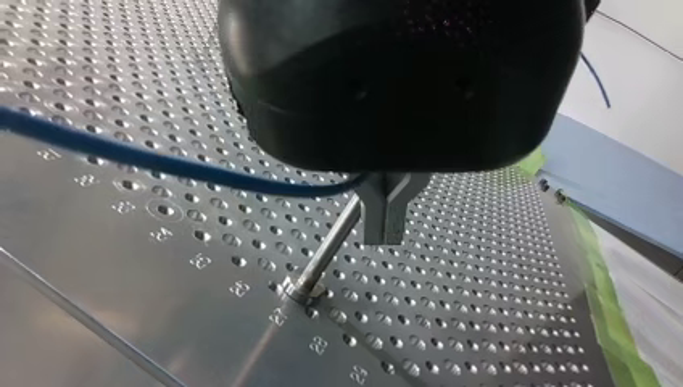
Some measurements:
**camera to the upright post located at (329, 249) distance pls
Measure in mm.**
approx. 210 millimetres

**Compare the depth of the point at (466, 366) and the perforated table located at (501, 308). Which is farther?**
the perforated table located at (501, 308)

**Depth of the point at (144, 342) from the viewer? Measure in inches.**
approx. 6.3 inches

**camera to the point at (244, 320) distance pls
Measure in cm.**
approx. 19.0 centimetres

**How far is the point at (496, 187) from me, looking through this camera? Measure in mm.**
approx. 588 millimetres

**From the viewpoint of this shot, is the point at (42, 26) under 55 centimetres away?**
yes

